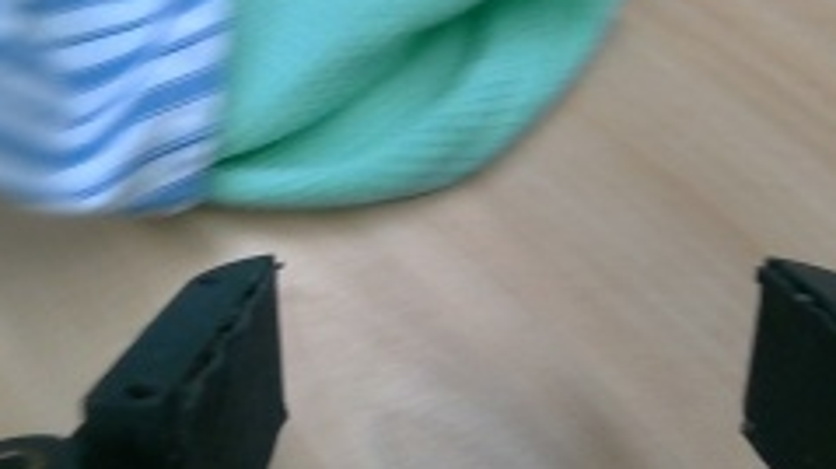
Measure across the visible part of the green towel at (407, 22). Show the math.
True size ≈ 7.8 cm
Opposite edges: (239, 22), (606, 22)
Apparent size = 606 - 239 = 367 px
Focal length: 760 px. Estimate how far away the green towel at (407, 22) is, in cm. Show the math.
Depth = focal length * true size / apparent size = 760 * 7.8 / 367 = 16.2 cm
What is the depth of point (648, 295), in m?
0.146
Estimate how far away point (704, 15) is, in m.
0.178
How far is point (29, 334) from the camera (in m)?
0.129
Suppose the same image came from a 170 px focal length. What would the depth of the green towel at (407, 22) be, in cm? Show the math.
Depth = focal length * true size / apparent size = 170 * 7.8 / 367 = 3.6 cm
